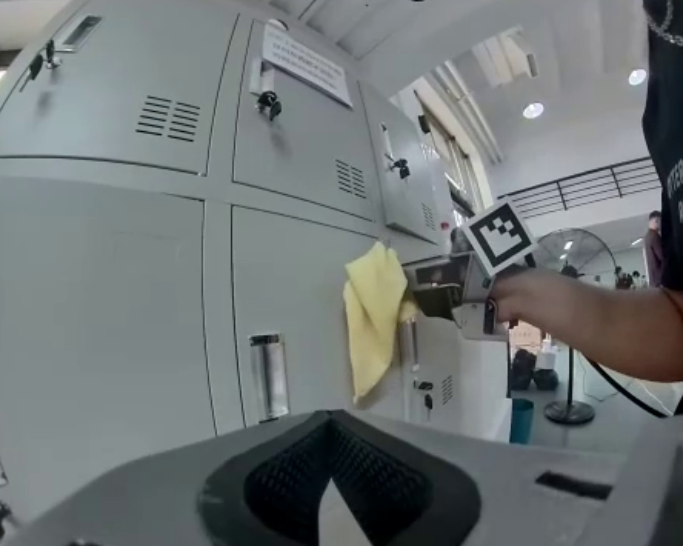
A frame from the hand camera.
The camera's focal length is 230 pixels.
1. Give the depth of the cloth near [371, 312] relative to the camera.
10.9 inches
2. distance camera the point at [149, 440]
5.3 inches
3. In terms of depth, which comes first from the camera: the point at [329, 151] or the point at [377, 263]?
the point at [377, 263]
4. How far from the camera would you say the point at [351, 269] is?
12.1 inches
